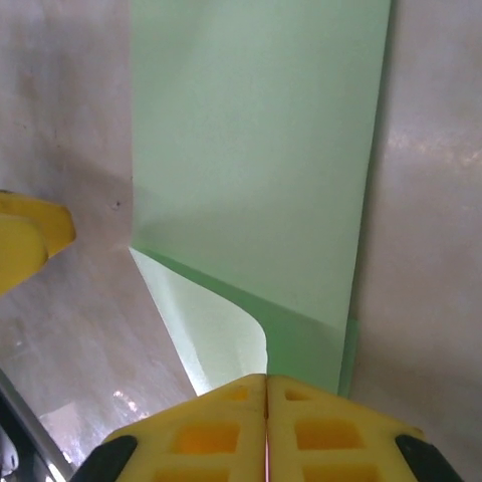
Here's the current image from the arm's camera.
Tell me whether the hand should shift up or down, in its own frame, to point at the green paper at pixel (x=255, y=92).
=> up
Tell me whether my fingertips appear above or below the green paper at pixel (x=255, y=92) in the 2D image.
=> below
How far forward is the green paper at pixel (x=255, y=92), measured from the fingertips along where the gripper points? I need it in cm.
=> 4.9 centimeters
